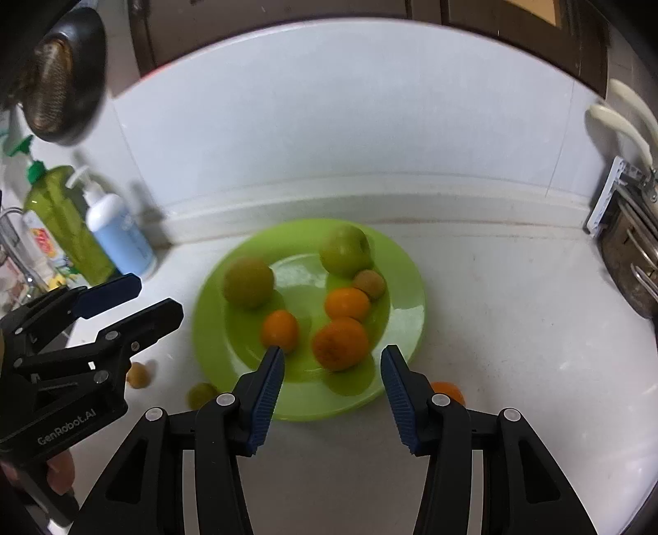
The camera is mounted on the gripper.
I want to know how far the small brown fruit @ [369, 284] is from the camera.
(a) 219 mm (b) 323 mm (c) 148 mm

a

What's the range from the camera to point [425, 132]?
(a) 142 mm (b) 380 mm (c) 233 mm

c

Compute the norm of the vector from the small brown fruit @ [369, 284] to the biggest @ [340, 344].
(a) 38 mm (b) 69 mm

b

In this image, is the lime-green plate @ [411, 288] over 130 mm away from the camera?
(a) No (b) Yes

b

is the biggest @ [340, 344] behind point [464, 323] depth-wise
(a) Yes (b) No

b

